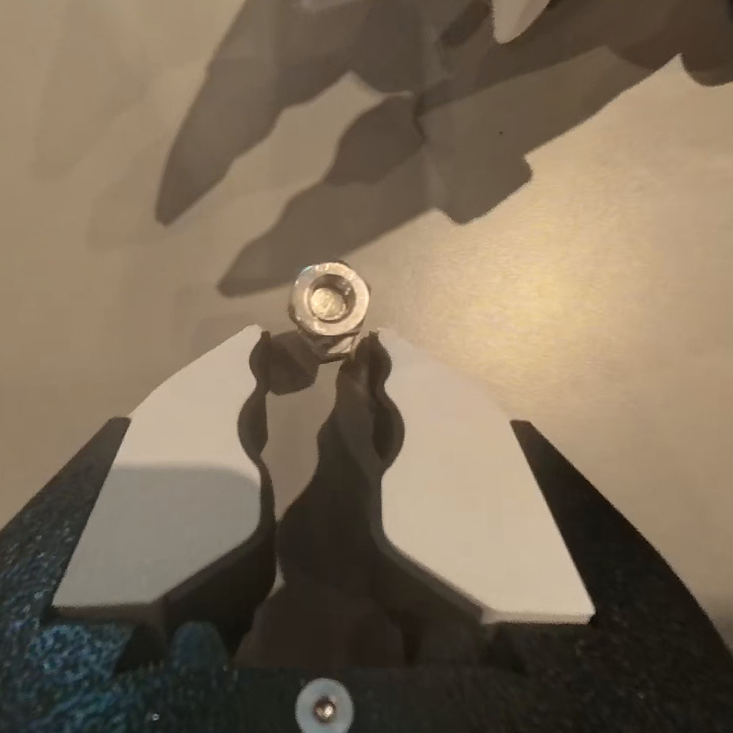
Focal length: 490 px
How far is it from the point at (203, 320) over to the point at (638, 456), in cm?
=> 13.4
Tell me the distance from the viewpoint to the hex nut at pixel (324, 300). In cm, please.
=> 11.3
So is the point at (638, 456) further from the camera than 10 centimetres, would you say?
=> yes
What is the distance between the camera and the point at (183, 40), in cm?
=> 15.7
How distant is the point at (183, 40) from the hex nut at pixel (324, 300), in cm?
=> 11.4
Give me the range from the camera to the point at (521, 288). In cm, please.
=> 15.4
